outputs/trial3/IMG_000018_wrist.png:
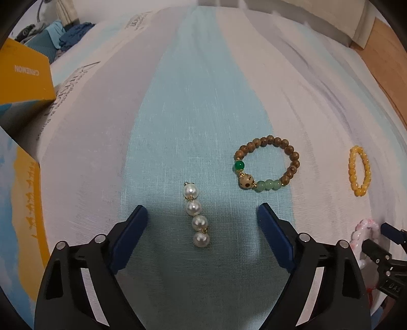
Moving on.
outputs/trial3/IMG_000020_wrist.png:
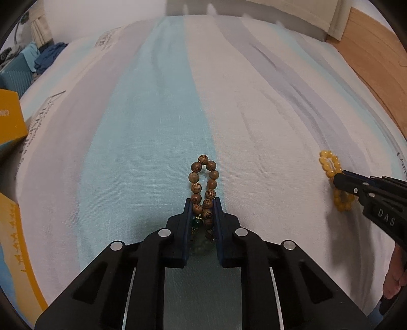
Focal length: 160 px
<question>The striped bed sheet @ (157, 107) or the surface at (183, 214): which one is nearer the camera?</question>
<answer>the surface at (183, 214)</answer>
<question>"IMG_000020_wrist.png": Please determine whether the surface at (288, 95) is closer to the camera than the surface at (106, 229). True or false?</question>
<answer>false</answer>
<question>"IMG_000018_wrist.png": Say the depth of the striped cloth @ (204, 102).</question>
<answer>169 millimetres</answer>
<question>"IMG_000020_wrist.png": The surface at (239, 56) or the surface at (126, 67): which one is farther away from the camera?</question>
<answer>the surface at (239, 56)</answer>
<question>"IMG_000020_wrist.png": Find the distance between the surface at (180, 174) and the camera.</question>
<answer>139 millimetres</answer>
